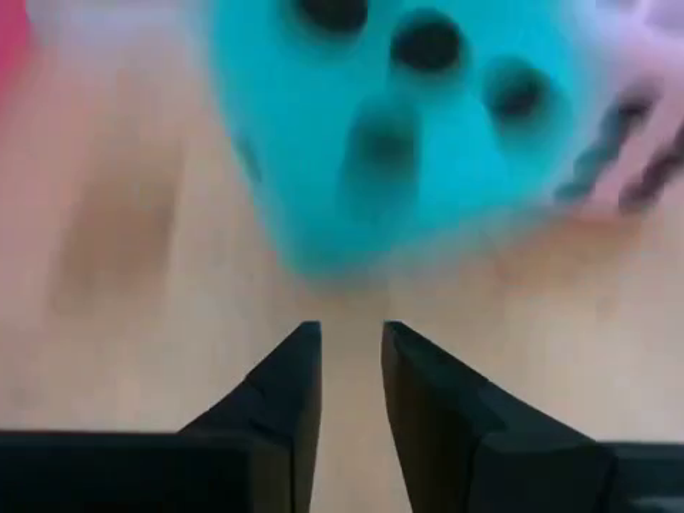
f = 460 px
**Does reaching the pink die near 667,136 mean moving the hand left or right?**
Right

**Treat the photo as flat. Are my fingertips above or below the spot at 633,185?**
Below

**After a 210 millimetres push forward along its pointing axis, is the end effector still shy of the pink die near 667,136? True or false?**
False

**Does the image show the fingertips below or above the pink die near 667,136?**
Below

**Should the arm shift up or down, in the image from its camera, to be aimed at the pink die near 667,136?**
Up

